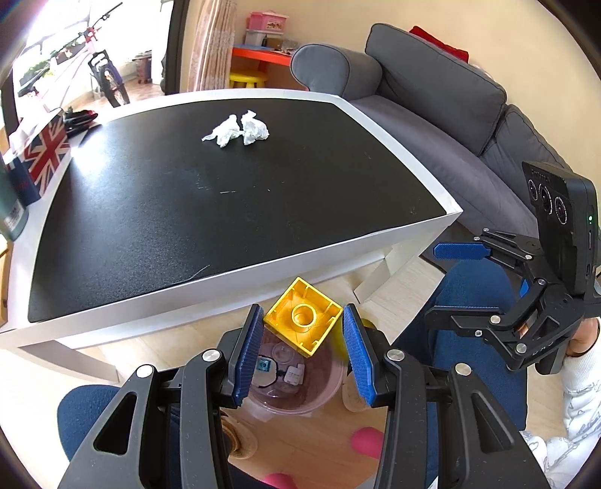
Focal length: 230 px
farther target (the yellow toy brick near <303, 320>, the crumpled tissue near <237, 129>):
the crumpled tissue
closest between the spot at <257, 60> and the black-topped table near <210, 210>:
the black-topped table near <210, 210>
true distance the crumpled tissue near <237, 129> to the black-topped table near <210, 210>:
15.8 cm
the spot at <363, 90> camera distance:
75.5 cm
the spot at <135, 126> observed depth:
30.3 cm
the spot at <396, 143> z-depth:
49.1 cm
